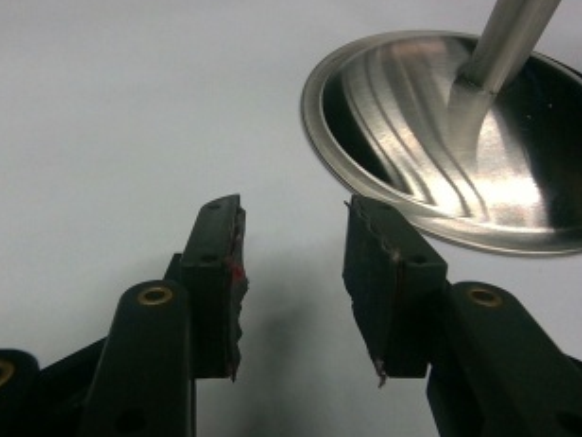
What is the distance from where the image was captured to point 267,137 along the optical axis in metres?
0.169

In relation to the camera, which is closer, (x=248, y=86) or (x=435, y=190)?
(x=435, y=190)

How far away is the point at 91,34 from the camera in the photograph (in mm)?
211

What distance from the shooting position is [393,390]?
0.357ft

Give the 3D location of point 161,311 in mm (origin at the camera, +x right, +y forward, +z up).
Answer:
(-20, 62, -14)

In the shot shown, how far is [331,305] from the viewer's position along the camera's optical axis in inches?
4.83

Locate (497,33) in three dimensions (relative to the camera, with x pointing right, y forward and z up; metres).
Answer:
(0.081, 0.167, 0.073)

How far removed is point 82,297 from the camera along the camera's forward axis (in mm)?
117

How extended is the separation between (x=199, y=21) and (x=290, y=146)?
11.4cm

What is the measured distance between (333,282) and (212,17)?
0.589ft

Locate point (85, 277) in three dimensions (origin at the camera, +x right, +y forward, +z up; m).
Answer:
(-0.064, 0.122, -0.018)

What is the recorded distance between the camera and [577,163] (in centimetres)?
16.6

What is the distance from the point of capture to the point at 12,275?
0.120 metres

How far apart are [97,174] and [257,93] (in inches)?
3.18

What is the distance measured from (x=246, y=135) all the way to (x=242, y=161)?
0.016 m

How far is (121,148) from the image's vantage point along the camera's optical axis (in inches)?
6.24

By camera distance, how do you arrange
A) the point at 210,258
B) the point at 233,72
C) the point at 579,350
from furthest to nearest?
the point at 233,72 > the point at 579,350 > the point at 210,258

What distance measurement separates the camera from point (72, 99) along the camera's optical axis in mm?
176

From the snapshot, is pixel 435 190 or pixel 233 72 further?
pixel 233 72

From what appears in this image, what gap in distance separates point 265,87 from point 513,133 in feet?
0.351

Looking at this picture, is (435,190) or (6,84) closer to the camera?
(435,190)

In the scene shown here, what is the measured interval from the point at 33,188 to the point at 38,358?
2.63 inches

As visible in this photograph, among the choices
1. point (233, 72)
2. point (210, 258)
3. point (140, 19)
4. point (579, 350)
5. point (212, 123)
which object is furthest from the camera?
point (140, 19)
